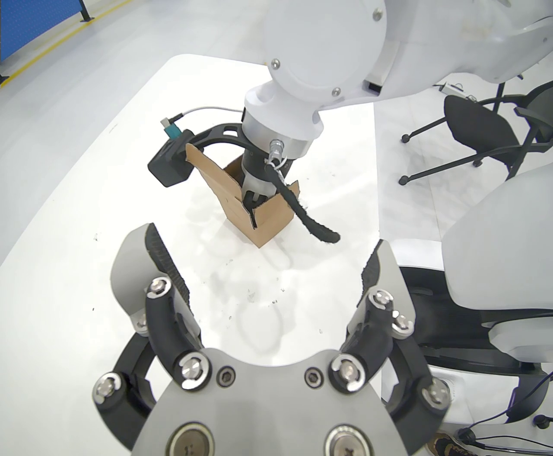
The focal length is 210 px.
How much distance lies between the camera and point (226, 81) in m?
0.536

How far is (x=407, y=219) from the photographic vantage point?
1222 mm

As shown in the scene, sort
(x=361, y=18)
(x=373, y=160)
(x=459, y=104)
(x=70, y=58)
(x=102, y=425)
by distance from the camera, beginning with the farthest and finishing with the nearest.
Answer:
(x=70, y=58) → (x=459, y=104) → (x=373, y=160) → (x=102, y=425) → (x=361, y=18)

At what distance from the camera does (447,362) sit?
617 mm

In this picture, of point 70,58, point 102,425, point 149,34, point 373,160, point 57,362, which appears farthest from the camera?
point 149,34

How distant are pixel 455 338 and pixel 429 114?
6.395 ft

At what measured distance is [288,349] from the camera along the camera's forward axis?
273 mm

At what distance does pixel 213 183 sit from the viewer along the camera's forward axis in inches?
9.34

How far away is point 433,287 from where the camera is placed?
74.7cm

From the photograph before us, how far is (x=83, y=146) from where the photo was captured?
1.317m

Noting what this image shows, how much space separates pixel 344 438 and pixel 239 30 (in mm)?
3268

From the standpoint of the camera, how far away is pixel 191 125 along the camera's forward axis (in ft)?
1.485

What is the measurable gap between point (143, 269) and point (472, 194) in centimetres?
195.4

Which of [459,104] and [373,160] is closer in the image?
[373,160]

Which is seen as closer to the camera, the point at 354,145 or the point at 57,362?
the point at 57,362

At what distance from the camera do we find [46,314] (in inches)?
10.35

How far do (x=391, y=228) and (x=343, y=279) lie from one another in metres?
1.051

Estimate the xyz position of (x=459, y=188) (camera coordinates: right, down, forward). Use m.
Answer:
(1.322, -0.310, 1.363)

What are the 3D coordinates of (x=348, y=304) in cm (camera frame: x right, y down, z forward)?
(11.9, 10.6, 30.5)

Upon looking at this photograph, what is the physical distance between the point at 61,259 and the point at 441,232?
163.3 cm

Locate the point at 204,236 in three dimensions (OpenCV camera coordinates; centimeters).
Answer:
(-10.5, 0.5, 33.6)

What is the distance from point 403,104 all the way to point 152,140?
2161 mm

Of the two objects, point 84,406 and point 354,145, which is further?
point 354,145
